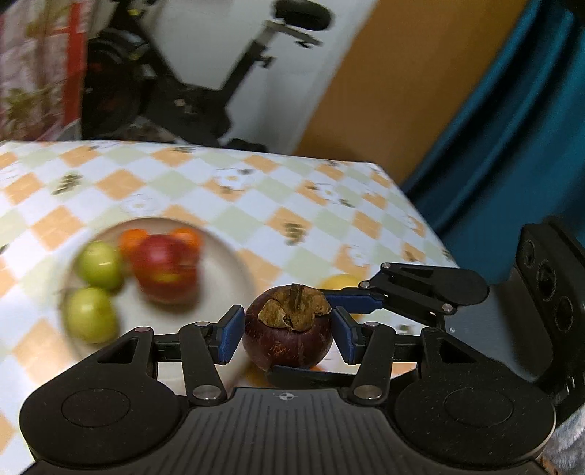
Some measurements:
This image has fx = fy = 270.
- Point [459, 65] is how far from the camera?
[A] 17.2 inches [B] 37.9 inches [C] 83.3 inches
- A
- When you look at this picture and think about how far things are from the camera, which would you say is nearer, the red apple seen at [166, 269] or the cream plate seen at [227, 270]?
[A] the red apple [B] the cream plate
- A
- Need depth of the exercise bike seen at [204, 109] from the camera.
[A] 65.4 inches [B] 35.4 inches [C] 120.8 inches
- B
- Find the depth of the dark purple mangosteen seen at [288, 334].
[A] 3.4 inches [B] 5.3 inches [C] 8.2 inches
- B
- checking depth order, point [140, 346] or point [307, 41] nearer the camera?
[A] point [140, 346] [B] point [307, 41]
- A
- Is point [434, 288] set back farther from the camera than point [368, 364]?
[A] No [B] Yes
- B
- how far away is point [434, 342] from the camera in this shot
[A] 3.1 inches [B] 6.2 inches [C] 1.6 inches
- A
